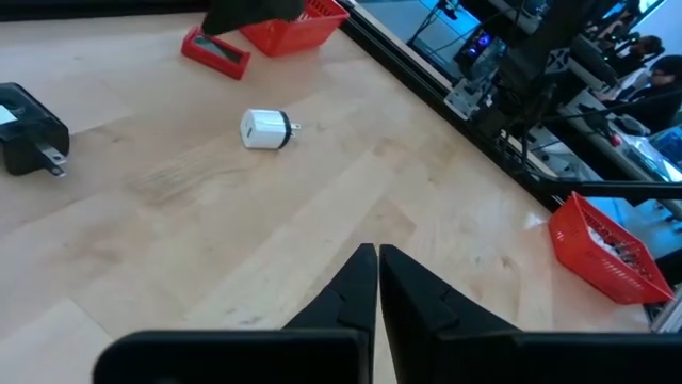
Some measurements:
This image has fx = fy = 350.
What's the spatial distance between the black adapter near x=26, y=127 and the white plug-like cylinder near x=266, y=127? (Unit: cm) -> 15.2 cm.
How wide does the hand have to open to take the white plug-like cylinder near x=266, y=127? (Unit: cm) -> 4.5 cm.
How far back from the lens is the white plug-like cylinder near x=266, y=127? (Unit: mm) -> 290 mm.
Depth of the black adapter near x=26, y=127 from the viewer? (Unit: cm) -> 18.2 cm.
